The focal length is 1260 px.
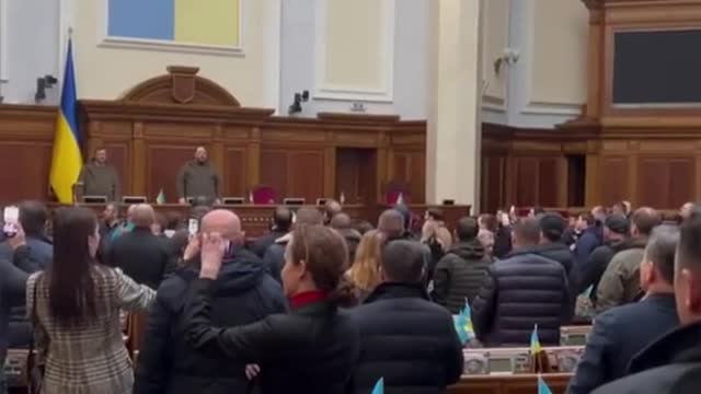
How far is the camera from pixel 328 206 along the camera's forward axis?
11.8 meters

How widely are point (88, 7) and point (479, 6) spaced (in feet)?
20.6

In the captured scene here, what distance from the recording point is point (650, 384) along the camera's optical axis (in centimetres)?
204

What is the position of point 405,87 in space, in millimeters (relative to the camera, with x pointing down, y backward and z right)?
(-1845, -21188, 927)

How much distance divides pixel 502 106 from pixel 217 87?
5.71 meters

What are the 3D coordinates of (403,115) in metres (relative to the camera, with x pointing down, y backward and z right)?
(-1.37, -21.17, 0.89)

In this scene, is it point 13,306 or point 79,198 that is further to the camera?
point 79,198

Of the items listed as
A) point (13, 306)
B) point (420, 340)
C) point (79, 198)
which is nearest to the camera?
point (420, 340)

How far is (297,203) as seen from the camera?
60.7ft

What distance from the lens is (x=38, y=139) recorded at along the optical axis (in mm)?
17953

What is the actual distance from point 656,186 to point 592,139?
54.5 inches

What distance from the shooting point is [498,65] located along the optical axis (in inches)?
870

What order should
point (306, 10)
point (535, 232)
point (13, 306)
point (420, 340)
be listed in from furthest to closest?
point (306, 10), point (535, 232), point (13, 306), point (420, 340)

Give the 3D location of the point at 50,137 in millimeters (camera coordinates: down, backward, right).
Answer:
(-849, -17984, -4262)

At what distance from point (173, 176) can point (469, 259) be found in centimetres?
1135

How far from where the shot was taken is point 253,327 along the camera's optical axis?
13.4 feet

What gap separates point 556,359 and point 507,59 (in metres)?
16.7

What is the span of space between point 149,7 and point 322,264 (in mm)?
15953

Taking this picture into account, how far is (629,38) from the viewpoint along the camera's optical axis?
22.1m

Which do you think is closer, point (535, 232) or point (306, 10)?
point (535, 232)

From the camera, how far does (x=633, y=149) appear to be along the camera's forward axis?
72.0 feet

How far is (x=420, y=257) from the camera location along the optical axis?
4723mm

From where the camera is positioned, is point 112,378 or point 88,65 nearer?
point 112,378
